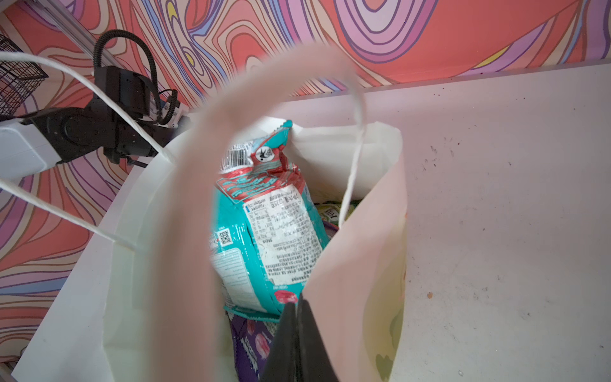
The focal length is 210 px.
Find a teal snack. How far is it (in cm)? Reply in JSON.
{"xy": [268, 237], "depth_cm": 17.0}
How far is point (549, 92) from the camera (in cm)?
36.3
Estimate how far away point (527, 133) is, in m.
0.345
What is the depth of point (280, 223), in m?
0.167
